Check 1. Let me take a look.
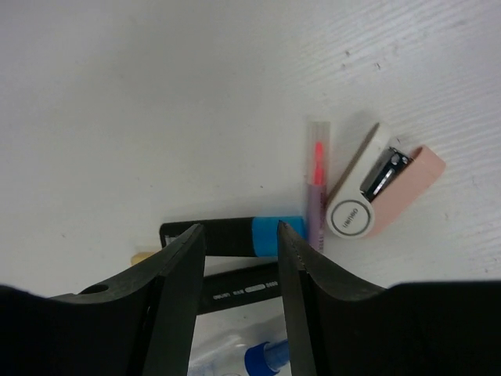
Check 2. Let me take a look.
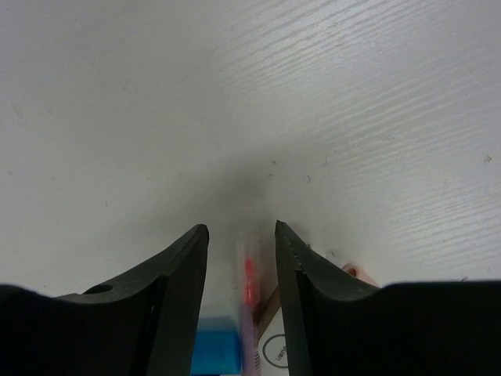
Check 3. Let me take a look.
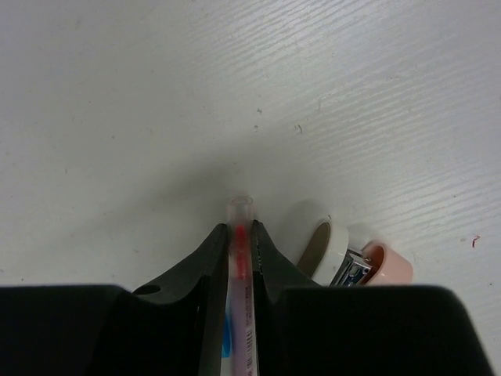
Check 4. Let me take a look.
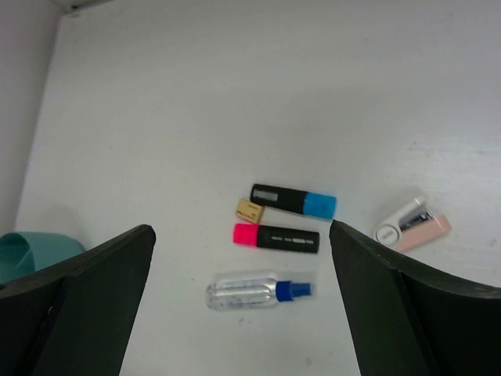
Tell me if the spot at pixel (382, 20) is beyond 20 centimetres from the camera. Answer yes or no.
Yes

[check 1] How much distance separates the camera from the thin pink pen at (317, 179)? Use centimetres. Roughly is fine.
Roughly 19 centimetres

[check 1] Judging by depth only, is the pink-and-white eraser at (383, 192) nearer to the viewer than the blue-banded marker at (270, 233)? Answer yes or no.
Yes

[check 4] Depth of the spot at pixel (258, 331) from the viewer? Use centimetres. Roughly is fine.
Roughly 36 centimetres

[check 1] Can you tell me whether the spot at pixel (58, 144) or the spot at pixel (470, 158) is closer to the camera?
The spot at pixel (470, 158)

